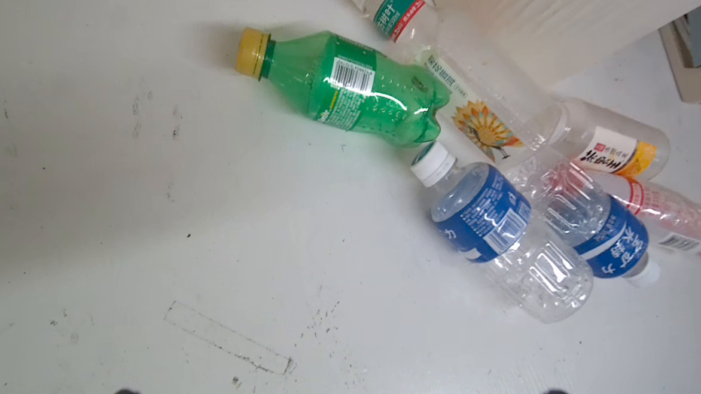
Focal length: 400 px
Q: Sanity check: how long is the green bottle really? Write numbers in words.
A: Fifteen centimetres.
